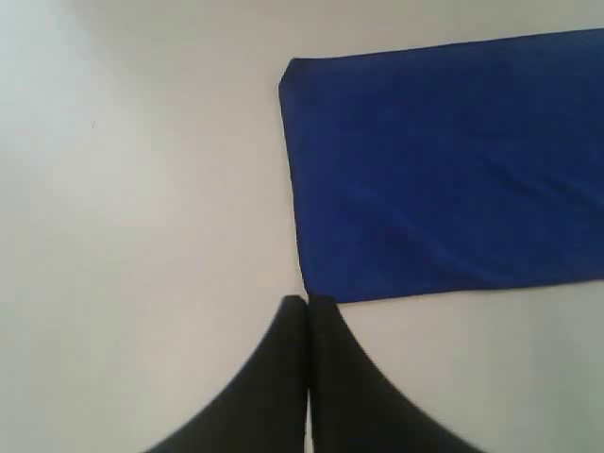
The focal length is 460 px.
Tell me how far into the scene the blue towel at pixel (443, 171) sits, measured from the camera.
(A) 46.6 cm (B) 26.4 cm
A
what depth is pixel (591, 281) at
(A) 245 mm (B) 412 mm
B
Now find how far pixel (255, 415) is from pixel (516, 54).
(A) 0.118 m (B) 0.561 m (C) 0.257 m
B
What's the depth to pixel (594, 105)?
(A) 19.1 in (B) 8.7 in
A
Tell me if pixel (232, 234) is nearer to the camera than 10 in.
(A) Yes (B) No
B
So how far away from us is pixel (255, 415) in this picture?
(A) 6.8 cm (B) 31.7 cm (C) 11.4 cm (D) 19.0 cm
A
